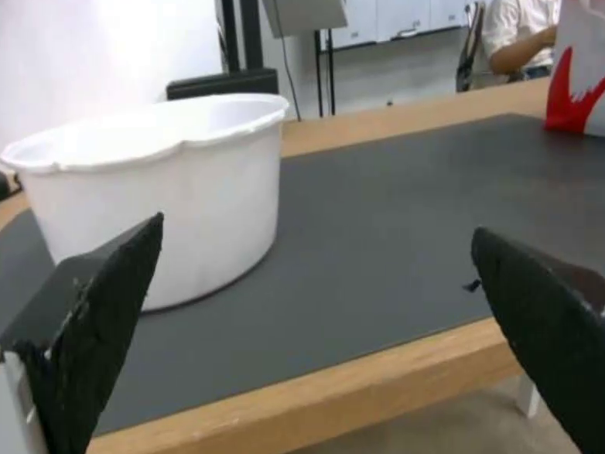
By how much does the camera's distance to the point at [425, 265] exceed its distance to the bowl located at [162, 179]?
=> About 6.1 cm.
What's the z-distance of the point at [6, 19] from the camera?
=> About 65.7 cm.
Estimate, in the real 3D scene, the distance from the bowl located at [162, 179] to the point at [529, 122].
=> About 60.1 cm.
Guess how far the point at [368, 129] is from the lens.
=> About 70.5 cm.
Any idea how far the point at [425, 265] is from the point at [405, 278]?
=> About 2.3 cm.
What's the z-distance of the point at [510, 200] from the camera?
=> About 38.8 cm.
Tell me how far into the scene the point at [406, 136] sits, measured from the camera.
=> About 63.3 cm.
